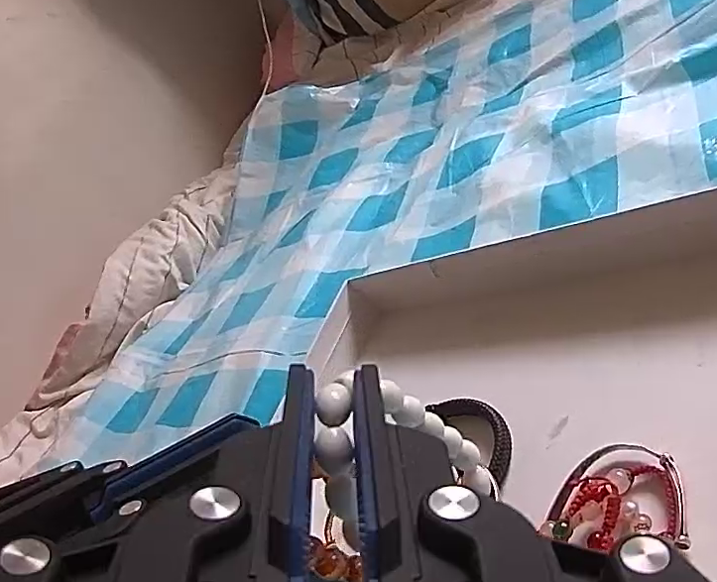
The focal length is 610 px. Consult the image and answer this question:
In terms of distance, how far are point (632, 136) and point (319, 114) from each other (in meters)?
0.54

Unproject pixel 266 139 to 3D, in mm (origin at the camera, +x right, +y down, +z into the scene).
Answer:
(-132, -216, 849)

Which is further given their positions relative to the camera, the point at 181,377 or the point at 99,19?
the point at 99,19

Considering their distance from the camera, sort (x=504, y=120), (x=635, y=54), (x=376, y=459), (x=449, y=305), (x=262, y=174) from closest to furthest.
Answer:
(x=376, y=459), (x=449, y=305), (x=635, y=54), (x=504, y=120), (x=262, y=174)

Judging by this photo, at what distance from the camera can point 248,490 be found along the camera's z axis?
0.09m

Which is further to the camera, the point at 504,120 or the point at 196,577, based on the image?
the point at 504,120

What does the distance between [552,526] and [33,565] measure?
19.7 centimetres

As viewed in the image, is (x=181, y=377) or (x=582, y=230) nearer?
(x=582, y=230)

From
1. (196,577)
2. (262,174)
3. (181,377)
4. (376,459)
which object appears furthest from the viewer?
(262,174)

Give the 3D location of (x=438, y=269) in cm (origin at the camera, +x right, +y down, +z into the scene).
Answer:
(4.7, -1.2, 35.2)

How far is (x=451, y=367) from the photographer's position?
0.33 metres

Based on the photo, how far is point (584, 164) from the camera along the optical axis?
374 mm

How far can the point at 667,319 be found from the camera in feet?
0.81

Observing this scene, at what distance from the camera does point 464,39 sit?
724mm

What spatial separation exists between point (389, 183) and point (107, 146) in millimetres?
639

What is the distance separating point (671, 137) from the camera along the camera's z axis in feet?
1.07

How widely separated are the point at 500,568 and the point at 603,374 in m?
0.21

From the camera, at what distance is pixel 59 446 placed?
57.2 centimetres

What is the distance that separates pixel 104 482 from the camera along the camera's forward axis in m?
0.17

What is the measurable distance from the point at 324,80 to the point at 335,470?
3.086 feet

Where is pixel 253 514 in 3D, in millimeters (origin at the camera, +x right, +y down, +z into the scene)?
(-15, 32, 83)

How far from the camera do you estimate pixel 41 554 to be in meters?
0.07

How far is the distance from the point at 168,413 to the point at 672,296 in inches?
16.34
